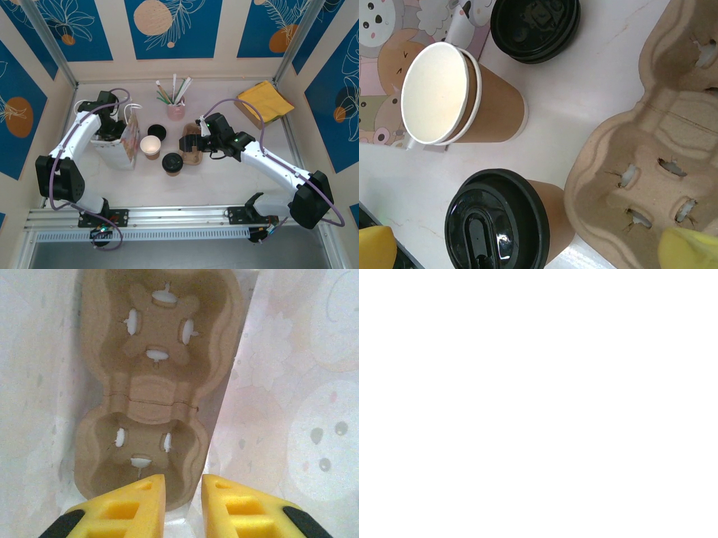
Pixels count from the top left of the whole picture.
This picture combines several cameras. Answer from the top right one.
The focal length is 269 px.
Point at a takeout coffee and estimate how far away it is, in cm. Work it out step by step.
Pixel: (501, 230)
Edges: (460, 188), (545, 265)
Apparent size = √((545 - 460)² + (265 - 188)²) = 115 px
True size ≈ 7.8 cm
Distance = focal length × true size / apparent size = 269 × 7.8 / 115 = 18.2 cm
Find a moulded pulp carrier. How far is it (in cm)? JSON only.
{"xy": [660, 152], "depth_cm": 19.7}
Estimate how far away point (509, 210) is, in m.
0.17
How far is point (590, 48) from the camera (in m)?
0.26
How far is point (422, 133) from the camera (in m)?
0.23
